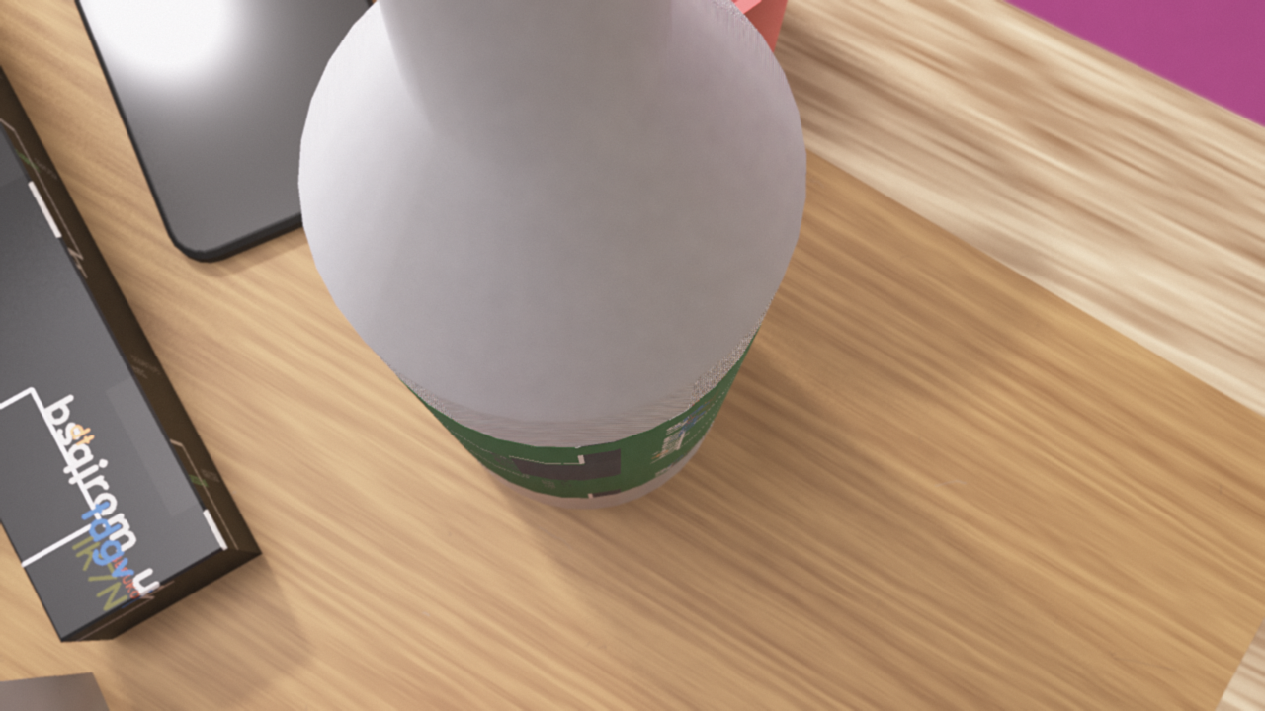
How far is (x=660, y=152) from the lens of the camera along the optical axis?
17.4cm

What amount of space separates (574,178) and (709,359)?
5.2cm

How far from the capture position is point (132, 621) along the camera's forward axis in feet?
1.25

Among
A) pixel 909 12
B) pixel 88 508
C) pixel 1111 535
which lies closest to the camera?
pixel 88 508

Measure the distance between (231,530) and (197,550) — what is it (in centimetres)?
1.7

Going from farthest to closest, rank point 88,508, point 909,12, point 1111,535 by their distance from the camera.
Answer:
point 909,12, point 1111,535, point 88,508

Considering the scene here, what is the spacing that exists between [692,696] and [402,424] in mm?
107

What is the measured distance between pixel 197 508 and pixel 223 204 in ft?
0.29

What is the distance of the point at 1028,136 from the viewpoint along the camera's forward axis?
1.364ft

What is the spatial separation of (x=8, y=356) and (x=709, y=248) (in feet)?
0.78

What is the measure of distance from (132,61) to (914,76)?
0.721 feet

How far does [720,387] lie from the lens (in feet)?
0.87

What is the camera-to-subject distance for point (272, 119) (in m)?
0.41

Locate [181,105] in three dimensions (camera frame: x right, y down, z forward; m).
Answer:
(-0.125, -0.069, 0.407)

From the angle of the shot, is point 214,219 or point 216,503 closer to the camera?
point 216,503

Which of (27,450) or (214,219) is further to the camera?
(214,219)

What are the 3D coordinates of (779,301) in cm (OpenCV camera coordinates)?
(4.1, -1.5, 40.7)

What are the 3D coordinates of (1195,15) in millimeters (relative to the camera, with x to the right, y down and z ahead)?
(495, -299, 1291)

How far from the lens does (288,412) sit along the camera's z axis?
1.313 feet

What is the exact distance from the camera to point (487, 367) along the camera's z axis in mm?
203

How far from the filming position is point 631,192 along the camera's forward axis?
17.5 cm

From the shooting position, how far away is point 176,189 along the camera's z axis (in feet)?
1.32
